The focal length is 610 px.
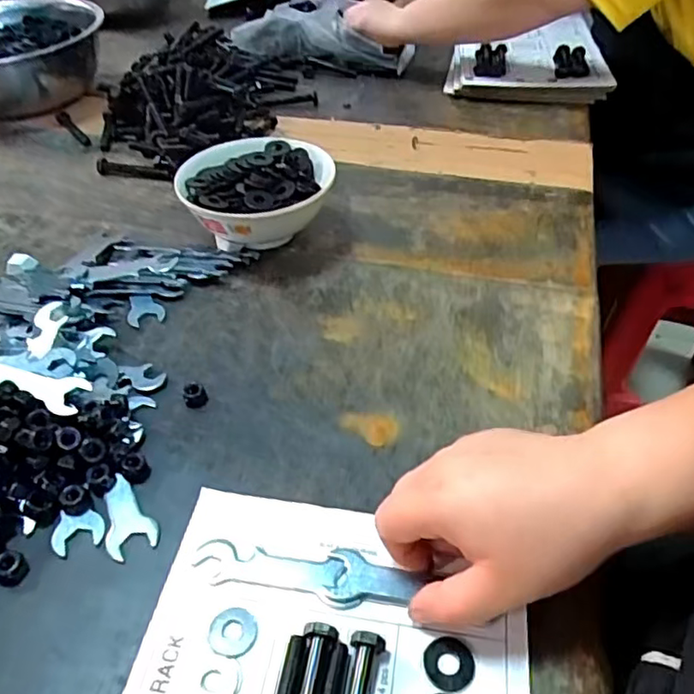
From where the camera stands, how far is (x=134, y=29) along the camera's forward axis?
1.089 metres

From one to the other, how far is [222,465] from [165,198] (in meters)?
0.346

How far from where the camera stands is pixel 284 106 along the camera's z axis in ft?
2.598

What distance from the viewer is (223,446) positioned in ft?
1.340

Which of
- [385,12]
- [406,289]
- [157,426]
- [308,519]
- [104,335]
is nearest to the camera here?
[308,519]

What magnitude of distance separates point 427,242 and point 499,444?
0.299 metres

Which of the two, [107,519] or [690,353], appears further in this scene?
[690,353]

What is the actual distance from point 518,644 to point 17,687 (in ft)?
0.818

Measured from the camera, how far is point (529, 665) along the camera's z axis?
0.990 feet

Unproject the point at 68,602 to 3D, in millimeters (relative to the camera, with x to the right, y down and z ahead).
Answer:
(-151, 139, 333)

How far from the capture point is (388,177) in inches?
25.91

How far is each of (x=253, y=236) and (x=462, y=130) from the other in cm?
35.2

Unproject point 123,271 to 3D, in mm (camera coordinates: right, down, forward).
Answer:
(-188, -64, 517)

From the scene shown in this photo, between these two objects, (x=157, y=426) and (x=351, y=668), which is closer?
(x=351, y=668)

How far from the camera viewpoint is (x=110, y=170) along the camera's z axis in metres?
0.677

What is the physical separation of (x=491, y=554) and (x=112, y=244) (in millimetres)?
439

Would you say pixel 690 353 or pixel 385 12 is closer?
pixel 385 12

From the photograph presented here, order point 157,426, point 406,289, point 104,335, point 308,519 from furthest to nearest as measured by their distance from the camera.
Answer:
1. point 406,289
2. point 104,335
3. point 157,426
4. point 308,519

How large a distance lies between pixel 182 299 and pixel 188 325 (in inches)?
1.31

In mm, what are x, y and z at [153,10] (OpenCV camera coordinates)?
(-340, -592, 1081)

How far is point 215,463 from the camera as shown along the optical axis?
1.308 feet

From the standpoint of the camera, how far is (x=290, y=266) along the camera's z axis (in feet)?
1.793

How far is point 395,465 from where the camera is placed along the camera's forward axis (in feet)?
1.287
